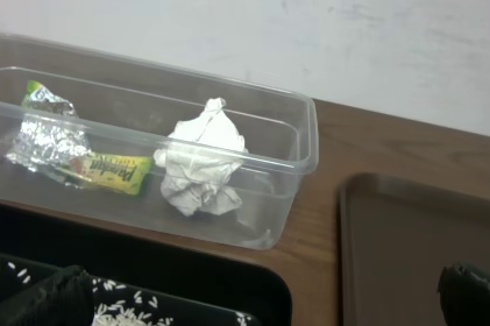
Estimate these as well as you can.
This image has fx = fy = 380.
Q1. does the white tissue fall within 0.28 m of gripper tips
A1. yes

Q2. does the gripper need to shift left to line up with the brown tray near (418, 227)
A2. no

Q3. How far is it, along the gripper's heading, from the fingertips to the brown tray?
A3. 0.241 m

